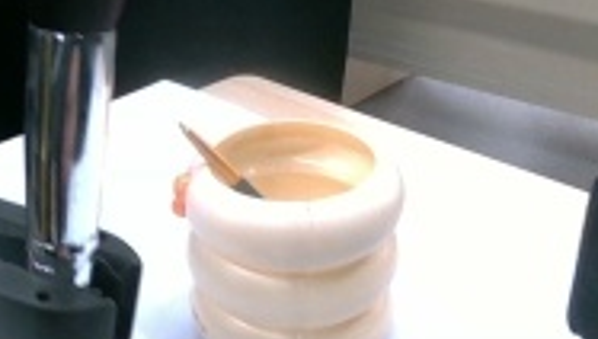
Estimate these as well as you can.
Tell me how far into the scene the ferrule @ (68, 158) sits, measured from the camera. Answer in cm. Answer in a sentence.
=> The ferrule @ (68, 158) appears at a camera distance of 10.6 cm.
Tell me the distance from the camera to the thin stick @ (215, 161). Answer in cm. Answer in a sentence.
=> Looking through the camera, the thin stick @ (215, 161) is about 32.3 cm away.
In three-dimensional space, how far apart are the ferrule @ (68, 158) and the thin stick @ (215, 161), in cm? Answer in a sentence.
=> A string stretched from the ferrule @ (68, 158) to the thin stick @ (215, 161) would measure 21.6 cm.
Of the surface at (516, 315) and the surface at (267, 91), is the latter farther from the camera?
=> yes
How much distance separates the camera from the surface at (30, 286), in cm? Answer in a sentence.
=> Measured from the camera, the surface at (30, 286) is 11.1 cm away.
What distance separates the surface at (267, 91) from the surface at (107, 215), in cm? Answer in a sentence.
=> The surface at (267, 91) and the surface at (107, 215) are 26.8 cm apart.
